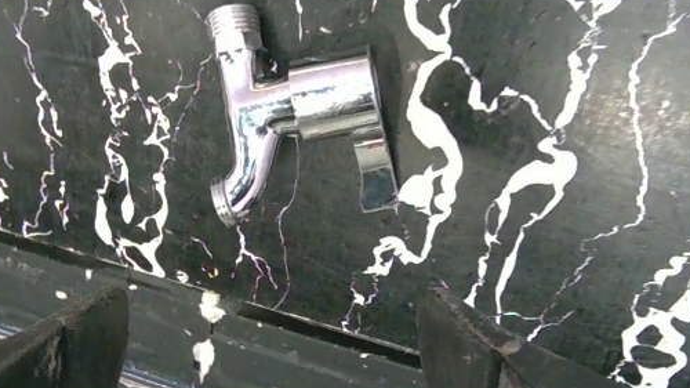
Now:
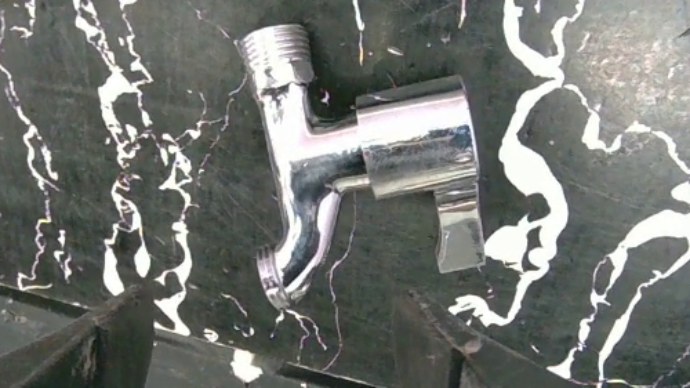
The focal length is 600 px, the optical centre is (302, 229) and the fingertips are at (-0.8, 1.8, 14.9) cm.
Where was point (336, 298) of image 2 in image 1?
[284, 241]
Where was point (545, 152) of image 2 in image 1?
[441, 112]
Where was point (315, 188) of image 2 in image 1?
[256, 129]
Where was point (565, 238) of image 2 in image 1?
[461, 185]
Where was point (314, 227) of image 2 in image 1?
[255, 159]
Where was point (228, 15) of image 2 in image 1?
[200, 0]
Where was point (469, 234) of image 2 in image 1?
[384, 179]
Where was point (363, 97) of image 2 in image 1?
[296, 60]
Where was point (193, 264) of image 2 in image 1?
[169, 211]
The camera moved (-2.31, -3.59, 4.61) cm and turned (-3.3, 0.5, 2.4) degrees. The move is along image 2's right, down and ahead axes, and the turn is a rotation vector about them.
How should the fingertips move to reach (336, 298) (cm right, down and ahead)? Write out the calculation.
Match in image 1: (284, 241)
Lens distortion: small
Corrected for the turn = (284, 241) rotated by (3.3, -0.5, -2.4) degrees = (279, 207)
Disparity in y = 207 − 298 = -91 px
Pixels from centre = 207 − 229 = -22 px
Depth = (focal length × move down − pixels from centre × move ahead) / disparity = (600 × (-3.59) − (-22) × 4.61) / (-91) = (-2154 − (-101.42)) / (-91) = -2052.58 / (-91) = 22.6 cm
Right of the camera = (x − centre x) × depth / focal length = (336 − 302) × 22.6 / 600 = 1.3 cm
Down from the camera = (y − centre y) × depth / focal length = (298 − 229) × 22.6 / 600 = 2.6 cm
Offset = (right, down, depth) − fingertips = (1.3, 2.6, 22.6) − (-0.8, 1.8, 14.9) = (2.1, 0.8, 7.7) cm
Between the fingers? no
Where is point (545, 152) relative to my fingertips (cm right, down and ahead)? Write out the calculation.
Match in image 1: (441, 112)
Lens distortion: small
Corrected for the turn = (441, 112) rotated by (3.3, -0.5, -2.4) degrees = (432, 70)
Disparity in x = 432 − 545 = -113 px
Pixels from centre = 432 − 302 = 130 px
Depth = (focal length × move right − pixels from centre × move ahead) / disparity = (600 × (-2.31) − 130 × 4.61) / (-113) = (-1386 − 599.3) / (-113) = -1985.3 / (-113) = 17.6 cm
Right of the camera = (x − centre x) × depth / focal length = (545 − 302) × 17.6 / 600 = 7.1 cm
Down from the camera = (y − centre y) × depth / focal length = (152 − 229) × 17.6 / 600 = -2.3 cm
Offset = (right, down, depth) − fingertips = (7.1, -2.3, 17.6) − (-0.8, 1.8, 14.9) = (7.9, -4.1, 2.7) cm
Between the fingers? no
